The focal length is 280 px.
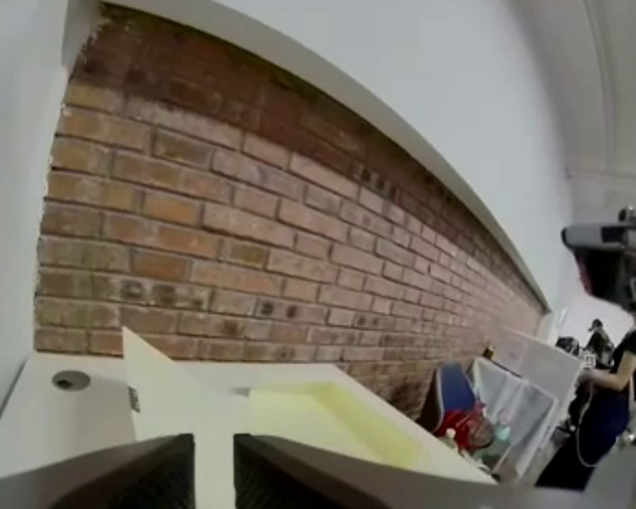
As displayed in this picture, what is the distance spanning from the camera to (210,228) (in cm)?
53.9

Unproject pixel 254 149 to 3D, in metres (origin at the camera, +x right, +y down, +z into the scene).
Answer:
(-0.126, -0.229, 0.584)

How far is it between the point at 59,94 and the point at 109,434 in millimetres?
565

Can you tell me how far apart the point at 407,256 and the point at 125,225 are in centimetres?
88.0

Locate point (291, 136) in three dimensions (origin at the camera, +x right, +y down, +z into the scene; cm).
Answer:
(-5.1, -27.3, 64.0)

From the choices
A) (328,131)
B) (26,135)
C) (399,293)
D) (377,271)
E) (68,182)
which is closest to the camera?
(26,135)

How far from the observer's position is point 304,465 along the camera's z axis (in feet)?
0.232

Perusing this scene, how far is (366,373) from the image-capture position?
0.997 metres

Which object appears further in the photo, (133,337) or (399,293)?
(399,293)

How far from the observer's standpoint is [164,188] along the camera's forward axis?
0.467m

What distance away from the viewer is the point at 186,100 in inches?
18.67

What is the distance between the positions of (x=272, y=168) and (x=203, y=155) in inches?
6.38

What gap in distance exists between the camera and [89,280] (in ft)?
1.267

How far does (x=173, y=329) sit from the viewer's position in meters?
0.508

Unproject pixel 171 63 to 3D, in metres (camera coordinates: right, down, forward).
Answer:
(-0.248, -0.386, 0.446)

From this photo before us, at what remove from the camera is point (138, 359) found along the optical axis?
27.1cm

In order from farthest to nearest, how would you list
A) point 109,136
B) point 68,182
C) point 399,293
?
1. point 399,293
2. point 109,136
3. point 68,182

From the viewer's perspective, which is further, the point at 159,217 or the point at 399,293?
the point at 399,293

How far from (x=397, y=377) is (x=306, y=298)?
70.4 cm

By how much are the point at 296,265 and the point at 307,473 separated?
635 millimetres

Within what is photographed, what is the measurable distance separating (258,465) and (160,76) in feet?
2.004

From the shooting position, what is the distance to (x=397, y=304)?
1.029m

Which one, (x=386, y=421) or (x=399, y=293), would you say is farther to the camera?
(x=399, y=293)
